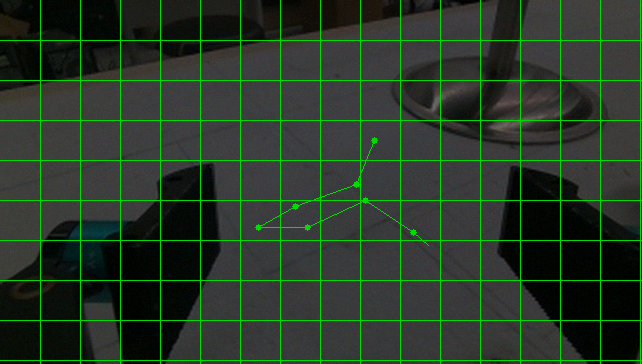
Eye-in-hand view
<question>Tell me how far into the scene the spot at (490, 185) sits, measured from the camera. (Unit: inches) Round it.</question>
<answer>9</answer>
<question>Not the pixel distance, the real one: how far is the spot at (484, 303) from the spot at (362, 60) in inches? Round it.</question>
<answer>11</answer>
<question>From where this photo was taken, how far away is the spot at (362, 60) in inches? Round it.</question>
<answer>15</answer>
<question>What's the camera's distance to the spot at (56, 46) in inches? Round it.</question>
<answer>55</answer>
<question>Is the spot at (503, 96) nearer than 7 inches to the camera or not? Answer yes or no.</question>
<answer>no</answer>
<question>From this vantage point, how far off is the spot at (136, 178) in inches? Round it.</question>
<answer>9</answer>
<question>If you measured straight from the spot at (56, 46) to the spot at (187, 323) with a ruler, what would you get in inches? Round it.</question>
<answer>63</answer>
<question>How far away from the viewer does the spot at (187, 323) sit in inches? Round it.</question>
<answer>6</answer>
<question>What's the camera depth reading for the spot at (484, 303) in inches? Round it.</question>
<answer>6</answer>
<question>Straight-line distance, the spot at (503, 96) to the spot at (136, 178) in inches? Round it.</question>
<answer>10</answer>
